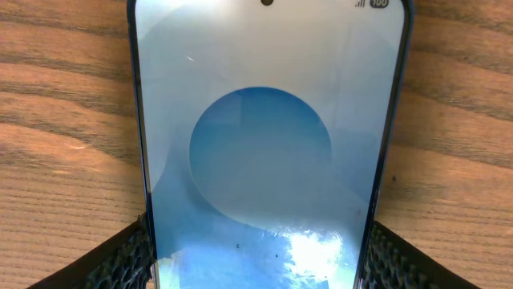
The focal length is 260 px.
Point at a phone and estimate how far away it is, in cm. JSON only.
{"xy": [268, 75], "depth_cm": 7.1}
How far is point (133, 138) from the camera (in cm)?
8.8
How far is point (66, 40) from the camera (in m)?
0.08
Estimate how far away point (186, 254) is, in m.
0.09
